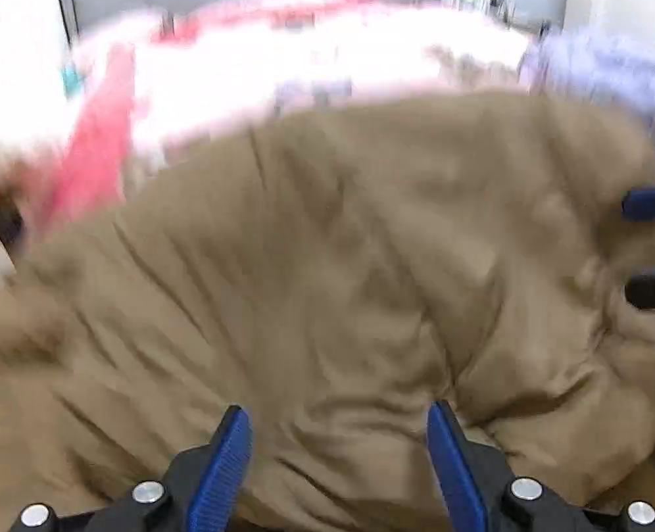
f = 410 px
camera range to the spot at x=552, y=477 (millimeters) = 116
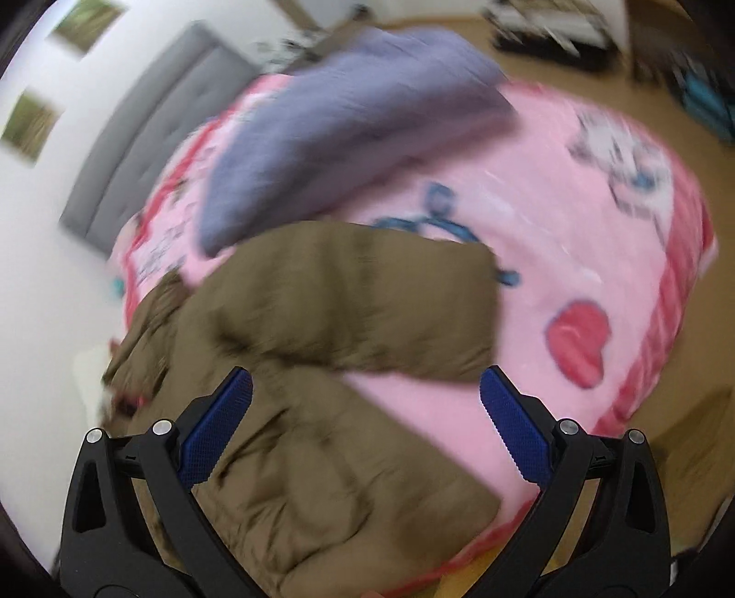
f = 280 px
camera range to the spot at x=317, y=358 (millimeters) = 295
